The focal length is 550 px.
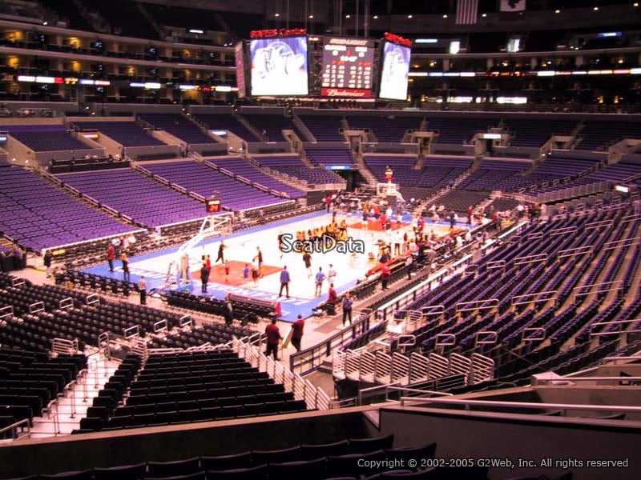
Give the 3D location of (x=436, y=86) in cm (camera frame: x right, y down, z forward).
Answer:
(1281, -1697, 6097)

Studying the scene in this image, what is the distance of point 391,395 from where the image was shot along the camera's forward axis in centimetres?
1086

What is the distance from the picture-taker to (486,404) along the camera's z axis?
193 inches

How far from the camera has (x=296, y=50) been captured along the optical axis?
105 feet

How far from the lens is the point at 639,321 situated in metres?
11.7

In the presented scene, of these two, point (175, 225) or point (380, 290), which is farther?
point (175, 225)

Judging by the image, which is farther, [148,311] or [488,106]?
[488,106]

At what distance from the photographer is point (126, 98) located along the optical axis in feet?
165

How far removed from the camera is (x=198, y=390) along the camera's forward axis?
948 centimetres

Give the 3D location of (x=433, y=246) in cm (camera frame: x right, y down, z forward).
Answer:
(588, 36, 2880)

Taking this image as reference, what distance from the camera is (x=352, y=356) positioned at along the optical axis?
12.6 meters

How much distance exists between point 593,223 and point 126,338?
20.9m

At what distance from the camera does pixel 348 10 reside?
60719 mm

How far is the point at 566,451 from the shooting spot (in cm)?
434

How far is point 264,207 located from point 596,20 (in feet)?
117

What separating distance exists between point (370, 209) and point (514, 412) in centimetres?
3630

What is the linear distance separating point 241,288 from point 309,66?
14968mm

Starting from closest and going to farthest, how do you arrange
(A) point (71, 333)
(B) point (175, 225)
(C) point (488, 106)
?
(A) point (71, 333) < (B) point (175, 225) < (C) point (488, 106)

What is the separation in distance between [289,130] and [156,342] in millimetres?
42791

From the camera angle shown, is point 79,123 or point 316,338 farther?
point 79,123

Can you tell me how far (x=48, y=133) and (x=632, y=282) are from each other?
38151 mm

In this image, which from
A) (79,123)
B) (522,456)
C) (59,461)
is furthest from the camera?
(79,123)

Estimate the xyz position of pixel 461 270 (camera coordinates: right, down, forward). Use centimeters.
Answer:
(624, 133, 2447)
